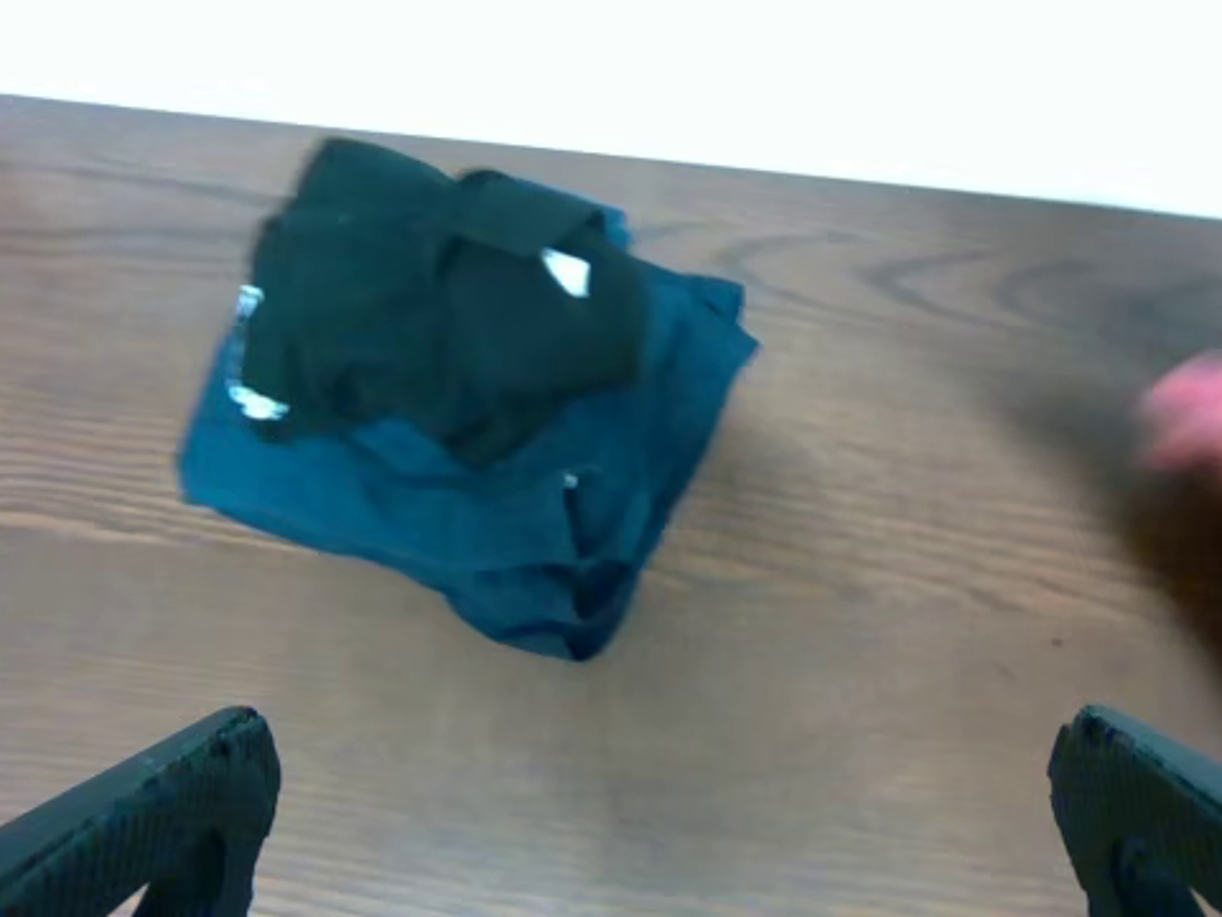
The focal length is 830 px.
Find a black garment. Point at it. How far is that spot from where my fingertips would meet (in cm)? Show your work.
Where the fingertips would meet: at (660, 752), depth ≈ 9.5 cm
Black garment: at (418, 322), depth ≈ 40.8 cm
Forward = object depth - fingertip depth = 40.8 - 9.5 = 31.3 cm
Right of the fingertips ≈ -12.3 cm
Down from the fingertips ≈ -10.2 cm
Distance = √(forward² + right² + down²) = √(31.3² + (-12.3)² + (-10.2)²) = 35.1 cm
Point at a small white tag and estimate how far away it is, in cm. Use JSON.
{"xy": [571, 271], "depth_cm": 46.0}
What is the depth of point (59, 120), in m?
0.62
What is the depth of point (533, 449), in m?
0.43
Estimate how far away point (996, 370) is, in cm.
57.3
